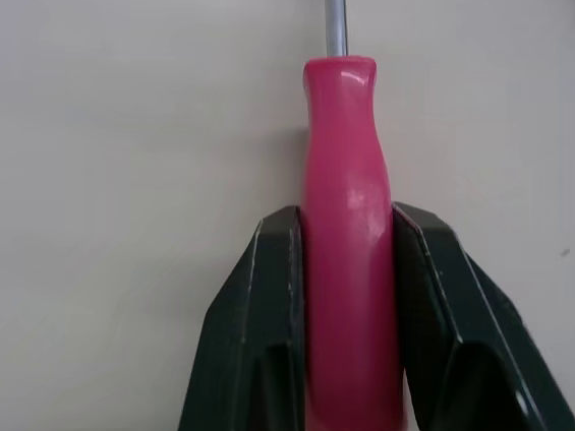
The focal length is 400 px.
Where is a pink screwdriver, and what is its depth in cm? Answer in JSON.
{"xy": [356, 410], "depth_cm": 7.1}
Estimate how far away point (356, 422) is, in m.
0.071
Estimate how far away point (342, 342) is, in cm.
7.3
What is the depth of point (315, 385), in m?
0.073
